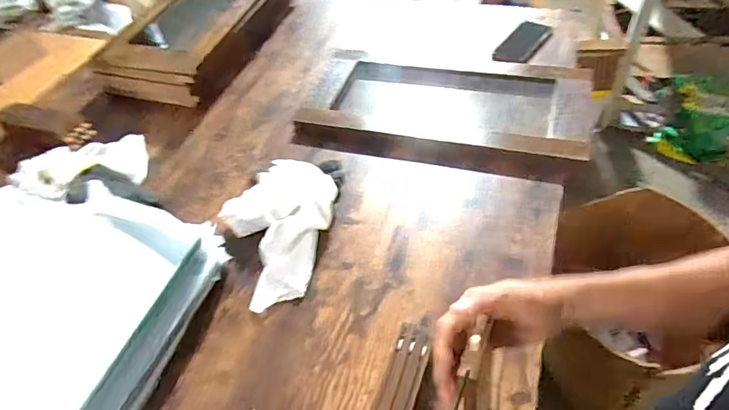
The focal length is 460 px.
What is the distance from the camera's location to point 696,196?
192.7 centimetres

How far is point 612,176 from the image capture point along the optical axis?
82.21 inches

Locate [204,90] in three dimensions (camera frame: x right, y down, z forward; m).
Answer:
(-0.384, -0.276, 1.099)

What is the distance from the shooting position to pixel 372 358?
627mm

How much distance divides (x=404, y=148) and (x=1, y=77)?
92.16 inches

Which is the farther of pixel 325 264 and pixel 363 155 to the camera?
pixel 363 155

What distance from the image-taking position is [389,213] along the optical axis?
789 mm

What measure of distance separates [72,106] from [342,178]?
29.26 inches

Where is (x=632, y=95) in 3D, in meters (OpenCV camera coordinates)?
(1.324, -0.541, 2.254)

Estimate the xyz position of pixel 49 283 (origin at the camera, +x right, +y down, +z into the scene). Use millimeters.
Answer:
(-451, 112, 654)

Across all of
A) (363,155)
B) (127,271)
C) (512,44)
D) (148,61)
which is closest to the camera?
(127,271)

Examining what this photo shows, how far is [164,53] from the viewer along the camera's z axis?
100.8 cm

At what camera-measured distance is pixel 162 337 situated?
647 millimetres

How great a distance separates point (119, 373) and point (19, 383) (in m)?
0.12

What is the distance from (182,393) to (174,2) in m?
1.26

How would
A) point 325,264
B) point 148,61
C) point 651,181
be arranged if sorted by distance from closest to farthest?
point 325,264
point 148,61
point 651,181

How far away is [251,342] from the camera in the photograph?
2.166ft

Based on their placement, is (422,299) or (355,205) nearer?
(422,299)

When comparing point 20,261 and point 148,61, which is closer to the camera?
point 20,261

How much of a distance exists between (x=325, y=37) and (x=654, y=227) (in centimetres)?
127.9

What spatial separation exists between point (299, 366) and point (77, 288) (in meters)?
0.33

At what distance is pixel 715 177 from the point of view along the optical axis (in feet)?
6.45

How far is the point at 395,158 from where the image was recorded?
2.858ft
